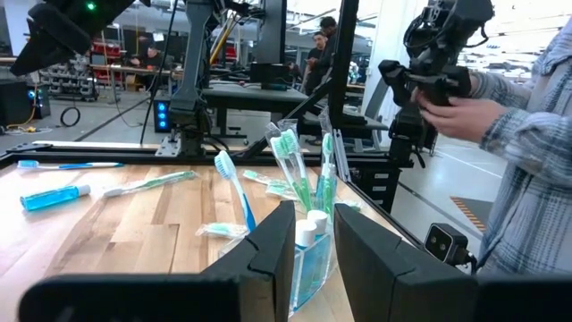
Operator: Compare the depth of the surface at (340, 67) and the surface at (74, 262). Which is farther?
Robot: The surface at (340, 67).
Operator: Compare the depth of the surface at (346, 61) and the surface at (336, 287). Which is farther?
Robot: The surface at (346, 61), it's more distant.
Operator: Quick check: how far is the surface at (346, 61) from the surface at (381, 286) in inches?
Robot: Straight line: 28.2 inches.
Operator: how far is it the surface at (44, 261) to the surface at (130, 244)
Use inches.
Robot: Straight line: 3.1 inches.
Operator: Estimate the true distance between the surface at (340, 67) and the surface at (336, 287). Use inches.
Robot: About 22.1 inches.
